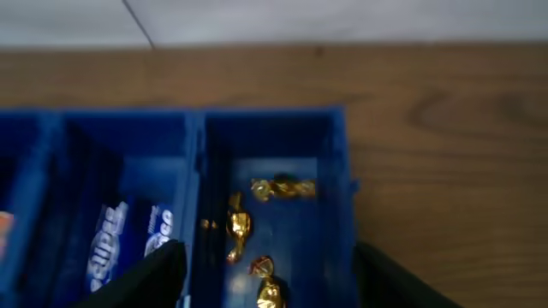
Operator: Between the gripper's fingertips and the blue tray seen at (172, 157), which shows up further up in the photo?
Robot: the blue tray seen at (172, 157)
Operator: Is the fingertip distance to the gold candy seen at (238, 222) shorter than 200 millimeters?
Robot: yes
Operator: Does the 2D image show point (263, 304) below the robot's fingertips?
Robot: yes
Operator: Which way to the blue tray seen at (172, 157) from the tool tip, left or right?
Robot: left
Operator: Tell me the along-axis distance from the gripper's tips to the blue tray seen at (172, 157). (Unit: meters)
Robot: about 0.14 meters
